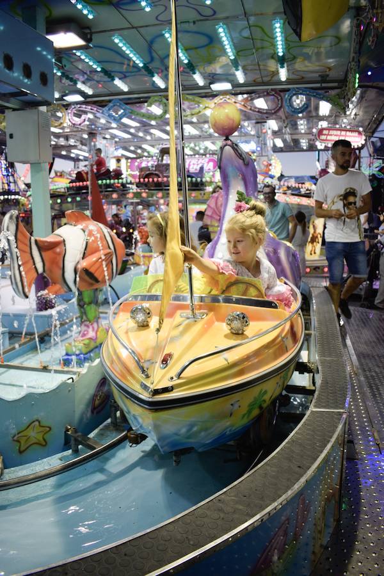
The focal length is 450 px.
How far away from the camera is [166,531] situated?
1.23 m

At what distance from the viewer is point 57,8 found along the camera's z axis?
5.46 meters

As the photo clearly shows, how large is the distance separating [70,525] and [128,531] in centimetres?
31

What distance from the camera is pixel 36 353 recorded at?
16.3 ft

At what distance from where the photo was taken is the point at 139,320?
2.45 metres

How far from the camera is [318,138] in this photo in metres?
9.42

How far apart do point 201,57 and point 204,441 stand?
7.04 metres

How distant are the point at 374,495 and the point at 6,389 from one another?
2861mm

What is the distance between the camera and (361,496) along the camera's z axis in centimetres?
195

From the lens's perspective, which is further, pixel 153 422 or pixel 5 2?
pixel 5 2

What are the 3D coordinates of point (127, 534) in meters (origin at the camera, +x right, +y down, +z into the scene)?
(-0.31, 1.17, 2.13)

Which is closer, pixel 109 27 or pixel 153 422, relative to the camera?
pixel 153 422

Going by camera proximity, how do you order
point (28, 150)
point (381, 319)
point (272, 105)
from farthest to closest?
point (272, 105) → point (28, 150) → point (381, 319)

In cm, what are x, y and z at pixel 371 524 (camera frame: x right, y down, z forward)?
(71, 94, 178)

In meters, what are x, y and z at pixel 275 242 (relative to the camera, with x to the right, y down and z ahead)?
(0.76, -0.41, 4.08)

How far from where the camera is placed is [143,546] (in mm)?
1177

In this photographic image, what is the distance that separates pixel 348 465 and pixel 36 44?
541 cm

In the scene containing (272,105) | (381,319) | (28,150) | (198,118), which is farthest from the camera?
(198,118)

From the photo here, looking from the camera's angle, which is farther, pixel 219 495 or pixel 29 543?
pixel 29 543

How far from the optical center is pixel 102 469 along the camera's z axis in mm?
2746

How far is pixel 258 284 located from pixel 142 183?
8.26 m

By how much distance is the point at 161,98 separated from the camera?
8.72m

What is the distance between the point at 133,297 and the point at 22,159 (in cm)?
373
